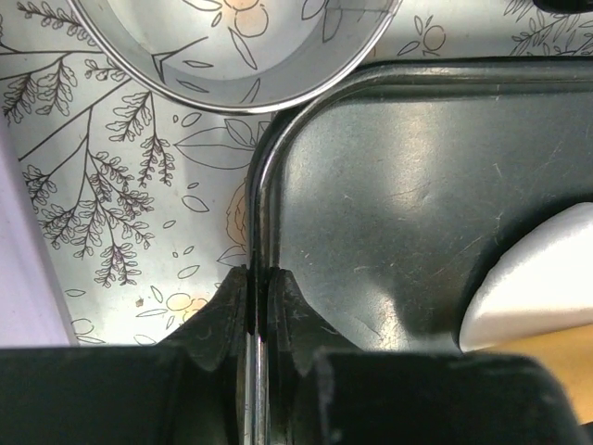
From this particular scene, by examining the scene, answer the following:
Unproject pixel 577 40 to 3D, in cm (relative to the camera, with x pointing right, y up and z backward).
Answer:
(9.9, 6.5, -14.8)

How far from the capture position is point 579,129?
16.1 cm

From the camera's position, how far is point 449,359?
0.034 metres

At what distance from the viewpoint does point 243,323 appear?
9.0 cm

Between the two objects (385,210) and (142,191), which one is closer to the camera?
(142,191)

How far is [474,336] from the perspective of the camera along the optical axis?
198 millimetres

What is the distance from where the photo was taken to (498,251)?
0.597ft

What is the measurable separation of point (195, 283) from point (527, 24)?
0.480ft

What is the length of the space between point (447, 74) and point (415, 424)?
12.6 centimetres

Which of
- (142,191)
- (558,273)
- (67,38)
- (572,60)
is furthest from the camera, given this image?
(558,273)

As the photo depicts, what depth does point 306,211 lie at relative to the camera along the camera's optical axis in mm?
146

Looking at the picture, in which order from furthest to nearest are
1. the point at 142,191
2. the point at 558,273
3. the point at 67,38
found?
the point at 558,273 → the point at 142,191 → the point at 67,38

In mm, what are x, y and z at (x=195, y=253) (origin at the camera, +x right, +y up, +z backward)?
(-37, -11, -142)

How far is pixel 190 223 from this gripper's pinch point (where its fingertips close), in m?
0.034

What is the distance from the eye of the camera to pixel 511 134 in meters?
0.154

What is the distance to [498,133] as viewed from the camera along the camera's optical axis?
0.152 metres

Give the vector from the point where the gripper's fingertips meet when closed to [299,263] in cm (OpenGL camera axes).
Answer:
(1.4, 0.4, -0.7)

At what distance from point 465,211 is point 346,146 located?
0.205ft

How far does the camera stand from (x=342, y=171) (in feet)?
0.466

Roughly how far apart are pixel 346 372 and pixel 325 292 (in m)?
0.135

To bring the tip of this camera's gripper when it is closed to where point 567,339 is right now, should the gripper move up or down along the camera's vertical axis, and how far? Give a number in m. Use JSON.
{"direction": "down", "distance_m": 0.036}

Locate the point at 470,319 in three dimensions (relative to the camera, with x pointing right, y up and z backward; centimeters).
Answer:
(8.2, -4.6, -19.2)

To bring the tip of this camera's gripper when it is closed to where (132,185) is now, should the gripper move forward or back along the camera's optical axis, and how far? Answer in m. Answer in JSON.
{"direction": "back", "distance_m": 0.025}

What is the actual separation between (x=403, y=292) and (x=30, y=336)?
5.91 inches

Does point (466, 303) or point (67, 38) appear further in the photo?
point (466, 303)

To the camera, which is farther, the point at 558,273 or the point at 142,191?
the point at 558,273
